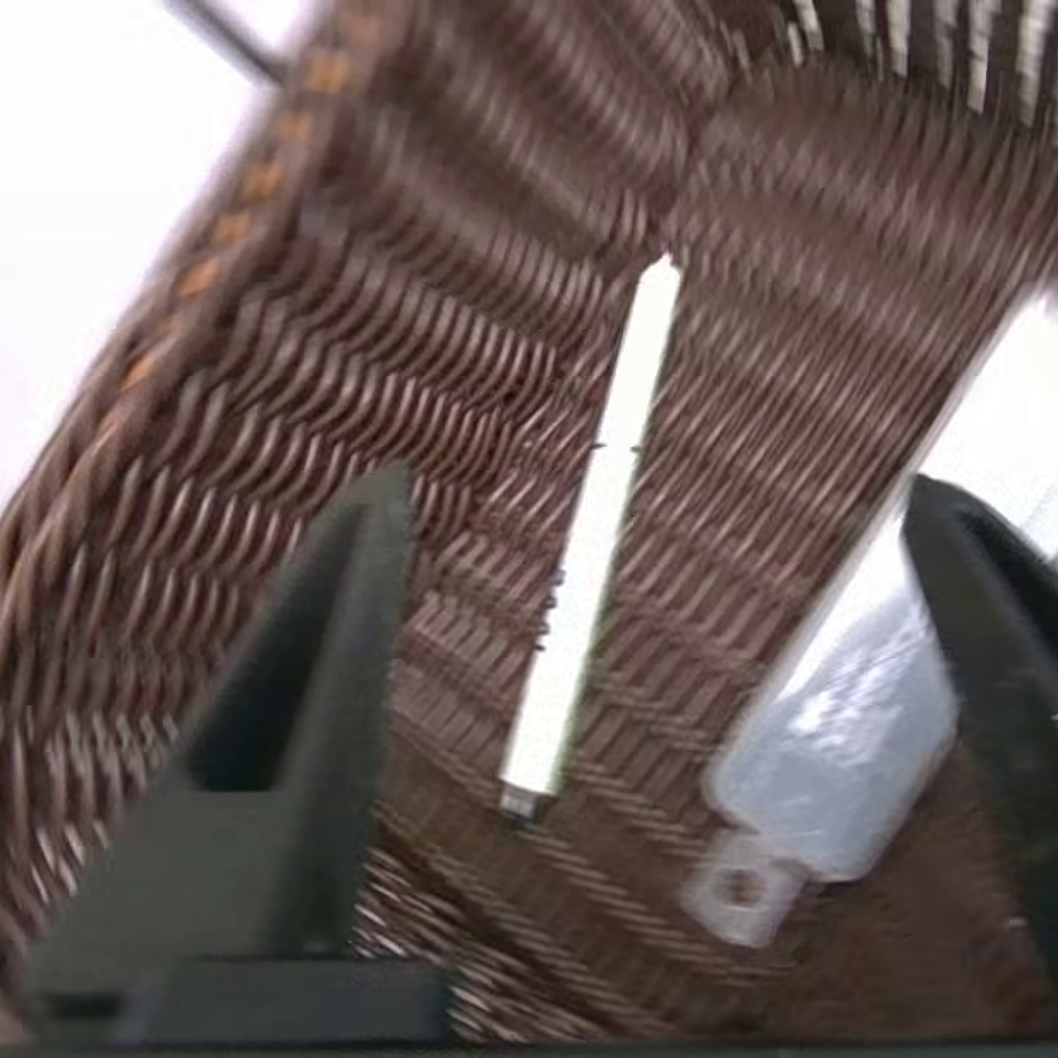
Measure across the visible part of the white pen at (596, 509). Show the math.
Physical size ≈ 14.8 cm
Edges: (520, 821), (657, 260)
Apparent size = sqrt((657 - 520)^2 + (821 - 260)^2) = 577 px
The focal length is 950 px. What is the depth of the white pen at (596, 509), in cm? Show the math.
Depth = focal length * physical size / apparent size = 950 * 14.8 / 577 = 24.4 cm
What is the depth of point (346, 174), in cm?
16.7
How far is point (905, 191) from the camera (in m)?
0.231
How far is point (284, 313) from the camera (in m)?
0.174
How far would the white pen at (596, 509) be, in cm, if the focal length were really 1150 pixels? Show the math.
Depth = focal length * physical size / apparent size = 1150 * 14.8 / 577 = 29.5 cm
